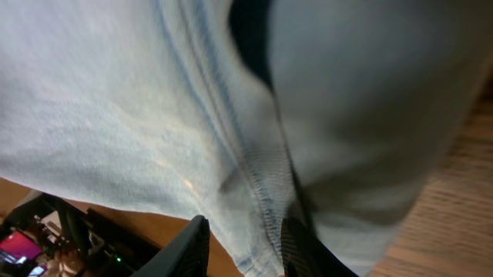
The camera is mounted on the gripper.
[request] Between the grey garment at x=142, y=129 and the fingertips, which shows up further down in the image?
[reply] the fingertips
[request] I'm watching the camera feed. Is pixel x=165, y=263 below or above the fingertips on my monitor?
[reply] below
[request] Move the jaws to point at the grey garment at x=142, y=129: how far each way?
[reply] left 0.041 meters / up 0.033 meters
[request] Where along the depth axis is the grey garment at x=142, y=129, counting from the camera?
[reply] ~0.100 meters
